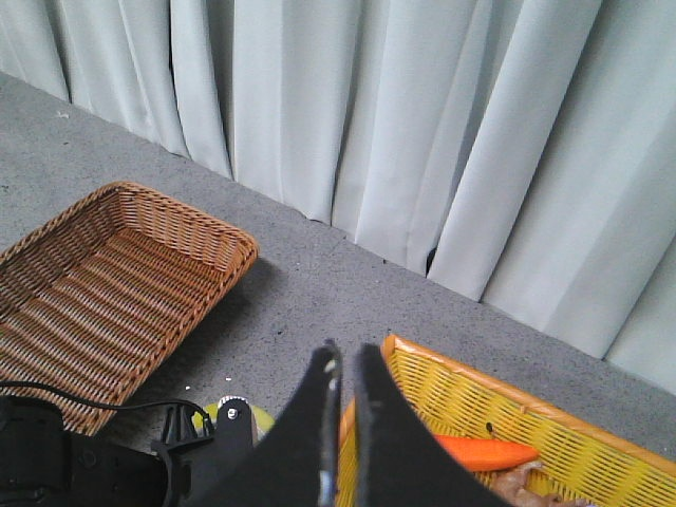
Query: Tell me how far into the scene the spot at pixel 458,342 sits, measured from the camera.
Options: 641 mm | 418 mm | 272 mm | 983 mm
Result: 641 mm
Query: Roughly how much farther back than the spot at pixel 472,62 is the spot at pixel 626,343?
Options: 59 mm | 86 mm | 125 mm | 41 mm
Result: 125 mm
Query: How far is the spot at pixel 78,184 from the spot at pixel 524,144?
Options: 1254 mm | 631 mm
Result: 631 mm
Query: Using depth, how far is the spot at pixel 472,62 from the spot at pixel 458,342?
Options: 233 mm | 328 mm | 463 mm
Result: 328 mm
Query: Tell me how far it is between the spot at pixel 302,185 and the spot at pixel 626,343.
Options: 1015 mm | 463 mm | 2228 mm
Result: 463 mm
